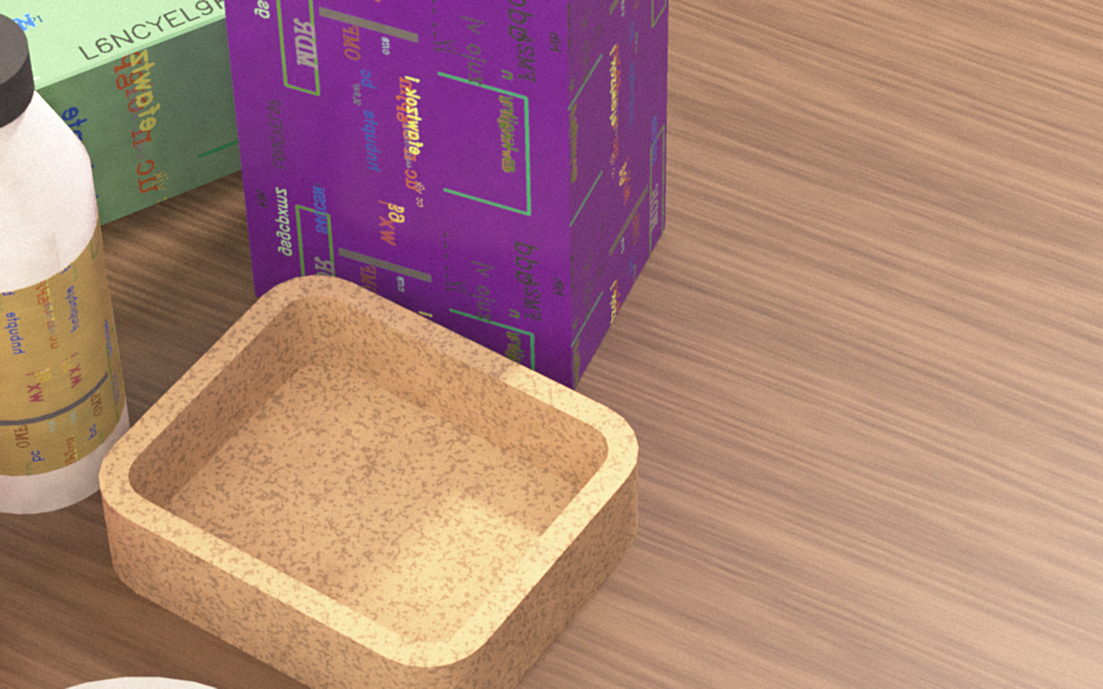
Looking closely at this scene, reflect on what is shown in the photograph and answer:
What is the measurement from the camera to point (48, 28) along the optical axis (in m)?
0.964

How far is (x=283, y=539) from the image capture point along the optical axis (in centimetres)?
91.4

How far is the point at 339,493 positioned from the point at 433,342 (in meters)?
0.046

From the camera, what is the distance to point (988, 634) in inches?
35.21

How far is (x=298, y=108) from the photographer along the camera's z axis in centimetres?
91.4

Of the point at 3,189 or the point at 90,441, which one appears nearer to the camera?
the point at 3,189

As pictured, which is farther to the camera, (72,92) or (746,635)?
(72,92)

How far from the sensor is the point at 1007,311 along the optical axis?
3.179 feet

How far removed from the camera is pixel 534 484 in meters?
0.926

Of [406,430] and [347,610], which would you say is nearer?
[347,610]

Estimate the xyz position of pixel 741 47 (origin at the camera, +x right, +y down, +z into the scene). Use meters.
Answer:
(0.055, -0.086, 1.041)

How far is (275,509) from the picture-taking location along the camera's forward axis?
0.921 m

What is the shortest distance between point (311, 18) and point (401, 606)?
14.8cm

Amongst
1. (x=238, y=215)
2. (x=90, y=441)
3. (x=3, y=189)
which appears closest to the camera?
(x=3, y=189)

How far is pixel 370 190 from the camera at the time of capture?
36.42 inches

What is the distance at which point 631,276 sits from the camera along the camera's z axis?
3.189 feet

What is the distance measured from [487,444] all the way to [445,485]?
0.017 metres

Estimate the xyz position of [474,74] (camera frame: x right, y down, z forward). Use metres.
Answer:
(-0.019, -0.066, 0.879)

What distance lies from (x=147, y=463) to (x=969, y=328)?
0.224 m

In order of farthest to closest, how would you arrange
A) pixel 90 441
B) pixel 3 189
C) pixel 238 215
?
1. pixel 238 215
2. pixel 90 441
3. pixel 3 189

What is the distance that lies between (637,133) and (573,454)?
0.087m

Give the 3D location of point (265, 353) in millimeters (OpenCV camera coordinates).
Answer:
(-74, 2, 935)

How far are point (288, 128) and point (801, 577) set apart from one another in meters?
0.174
